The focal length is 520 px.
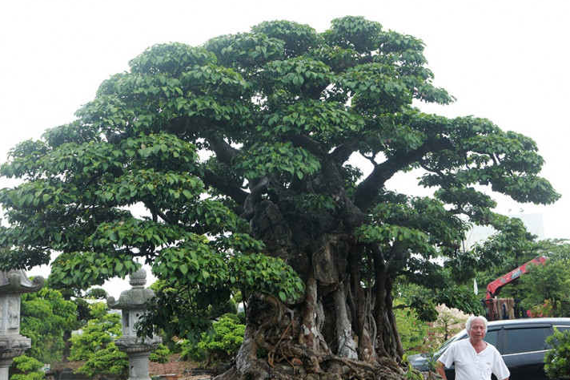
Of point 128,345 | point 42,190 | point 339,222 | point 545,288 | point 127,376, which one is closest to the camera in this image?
point 42,190

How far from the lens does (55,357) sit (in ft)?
57.9

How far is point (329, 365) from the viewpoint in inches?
336

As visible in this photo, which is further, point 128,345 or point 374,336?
point 128,345

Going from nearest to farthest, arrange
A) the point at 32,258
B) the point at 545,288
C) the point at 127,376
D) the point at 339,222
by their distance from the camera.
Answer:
the point at 32,258 → the point at 339,222 → the point at 127,376 → the point at 545,288

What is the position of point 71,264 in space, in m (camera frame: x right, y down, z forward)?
(-2.59, 0.90, 6.31)

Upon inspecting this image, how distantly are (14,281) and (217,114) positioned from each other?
20.4 feet

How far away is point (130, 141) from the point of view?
7.14 meters

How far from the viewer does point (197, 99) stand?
7.88 m

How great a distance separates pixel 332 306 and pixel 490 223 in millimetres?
3200

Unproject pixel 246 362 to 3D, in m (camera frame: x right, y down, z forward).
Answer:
(-0.65, 2.89, 8.74)

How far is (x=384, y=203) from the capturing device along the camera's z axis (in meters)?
9.07

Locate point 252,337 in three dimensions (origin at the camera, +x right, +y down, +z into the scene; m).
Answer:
(-0.57, 2.59, 9.15)

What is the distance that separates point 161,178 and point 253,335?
3.72 m

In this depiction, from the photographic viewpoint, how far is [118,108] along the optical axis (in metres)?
7.60

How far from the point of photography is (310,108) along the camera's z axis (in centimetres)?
803

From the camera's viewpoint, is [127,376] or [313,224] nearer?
[313,224]

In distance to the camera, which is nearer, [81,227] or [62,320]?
[81,227]

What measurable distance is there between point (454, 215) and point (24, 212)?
7.36 meters

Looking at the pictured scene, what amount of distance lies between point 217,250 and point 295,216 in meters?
2.49

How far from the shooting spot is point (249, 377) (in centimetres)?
852

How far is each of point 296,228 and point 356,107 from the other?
97.5 inches

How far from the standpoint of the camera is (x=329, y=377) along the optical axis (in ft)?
26.9
